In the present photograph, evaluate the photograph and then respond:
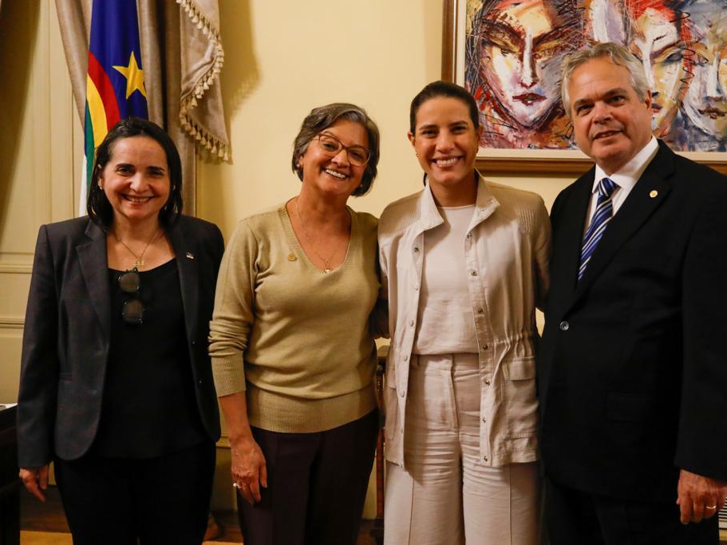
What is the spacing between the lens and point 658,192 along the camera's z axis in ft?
4.56

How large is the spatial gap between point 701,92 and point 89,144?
7.91 feet

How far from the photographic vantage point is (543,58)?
2634mm

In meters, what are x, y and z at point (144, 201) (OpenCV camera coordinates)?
(-0.53, -0.17, 1.62)

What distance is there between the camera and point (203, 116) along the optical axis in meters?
2.76

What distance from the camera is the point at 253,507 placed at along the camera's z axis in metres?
1.67

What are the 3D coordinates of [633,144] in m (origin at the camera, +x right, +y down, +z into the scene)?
(0.60, -0.29, 1.46)

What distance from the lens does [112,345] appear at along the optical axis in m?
1.57

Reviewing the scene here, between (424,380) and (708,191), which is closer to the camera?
(708,191)

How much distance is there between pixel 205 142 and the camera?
2767mm

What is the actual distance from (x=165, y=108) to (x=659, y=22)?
6.56 feet

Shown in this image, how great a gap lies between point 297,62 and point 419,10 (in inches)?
21.5

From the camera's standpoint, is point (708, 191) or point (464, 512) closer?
point (708, 191)

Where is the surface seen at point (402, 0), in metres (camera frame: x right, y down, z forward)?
(0.16, -1.12, 2.72)

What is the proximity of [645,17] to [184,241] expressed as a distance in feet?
6.54

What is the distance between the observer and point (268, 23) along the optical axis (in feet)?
9.15

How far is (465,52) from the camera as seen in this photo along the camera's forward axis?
8.72 ft

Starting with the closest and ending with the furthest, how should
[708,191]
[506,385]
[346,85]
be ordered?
[708,191]
[506,385]
[346,85]

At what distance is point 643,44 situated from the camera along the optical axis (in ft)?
8.42

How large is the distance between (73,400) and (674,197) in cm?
143

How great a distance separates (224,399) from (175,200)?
0.53m

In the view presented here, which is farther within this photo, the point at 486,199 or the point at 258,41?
the point at 258,41

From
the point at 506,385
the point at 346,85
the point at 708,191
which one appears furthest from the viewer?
the point at 346,85
